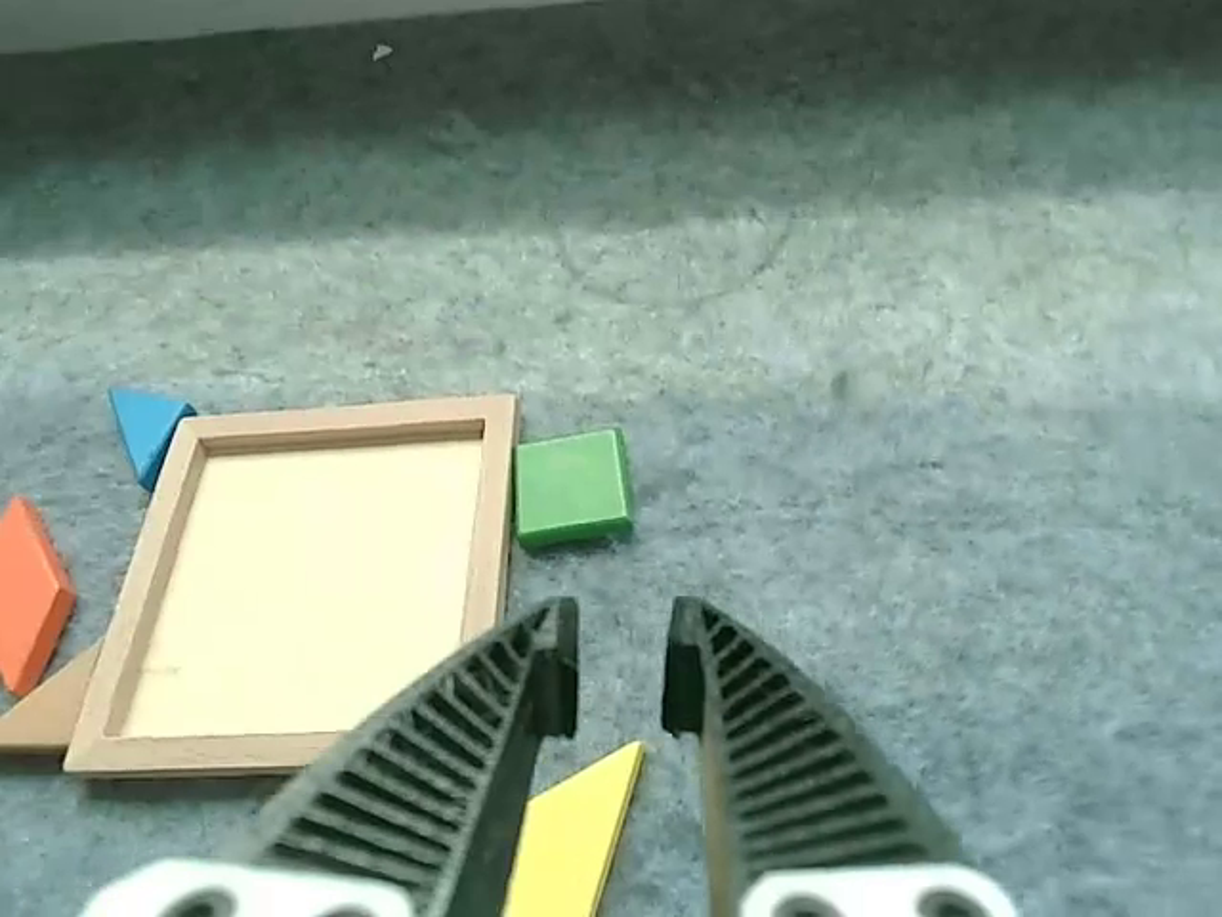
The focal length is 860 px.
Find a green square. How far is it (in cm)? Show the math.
Location: (569, 478)
Opposite edges: (516, 498), (629, 480)
Apparent size = √((629 - 516)² + (498 - 480)²) = 114 px
Actual size ≈ 3.5 cm
Depth = focal length × actual size / apparent size = 860 × 3.5 / 114 = 26.4 cm
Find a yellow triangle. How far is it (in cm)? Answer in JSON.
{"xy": [575, 820], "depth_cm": 21.4}
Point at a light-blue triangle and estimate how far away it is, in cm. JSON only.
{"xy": [146, 415], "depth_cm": 30.4}
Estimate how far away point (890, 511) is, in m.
0.257
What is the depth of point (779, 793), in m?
0.088
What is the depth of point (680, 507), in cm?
26.7
